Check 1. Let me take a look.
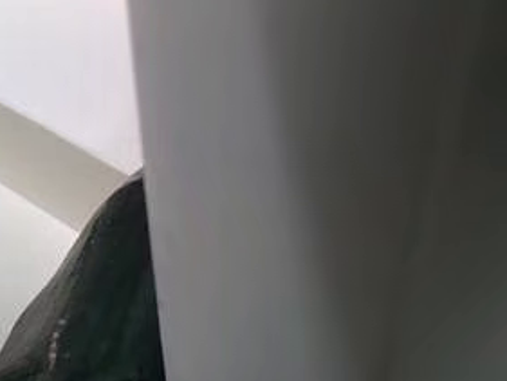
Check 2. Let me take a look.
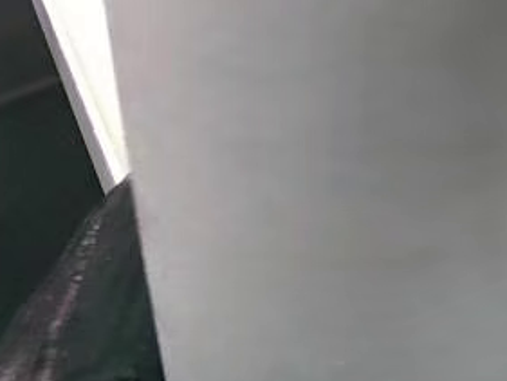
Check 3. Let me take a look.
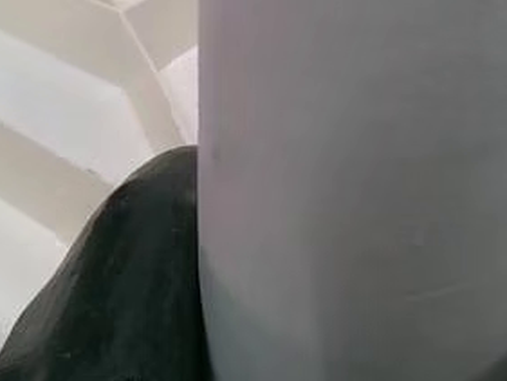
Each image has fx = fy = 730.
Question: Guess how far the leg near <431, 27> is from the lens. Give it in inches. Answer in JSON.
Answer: {"result_in": 1.9}

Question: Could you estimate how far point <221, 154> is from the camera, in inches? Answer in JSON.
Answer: {"result_in": 2.3}

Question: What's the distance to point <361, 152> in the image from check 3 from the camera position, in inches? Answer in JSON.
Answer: {"result_in": 2.1}

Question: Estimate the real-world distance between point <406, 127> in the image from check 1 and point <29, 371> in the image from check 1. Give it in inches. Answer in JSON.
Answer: {"result_in": 1.4}

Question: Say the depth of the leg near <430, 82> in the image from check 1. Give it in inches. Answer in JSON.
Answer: {"result_in": 2.0}

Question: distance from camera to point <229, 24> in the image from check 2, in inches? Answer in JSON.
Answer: {"result_in": 2.0}

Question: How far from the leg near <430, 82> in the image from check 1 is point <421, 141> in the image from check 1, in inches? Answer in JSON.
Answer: {"result_in": 0.2}

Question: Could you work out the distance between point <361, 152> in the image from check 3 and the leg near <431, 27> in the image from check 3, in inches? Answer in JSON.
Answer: {"result_in": 0.4}

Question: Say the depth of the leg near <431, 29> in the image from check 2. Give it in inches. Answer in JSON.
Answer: {"result_in": 1.8}

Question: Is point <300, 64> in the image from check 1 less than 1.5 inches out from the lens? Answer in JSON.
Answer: {"result": false}

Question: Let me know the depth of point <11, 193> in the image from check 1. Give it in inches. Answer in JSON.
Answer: {"result_in": 6.8}

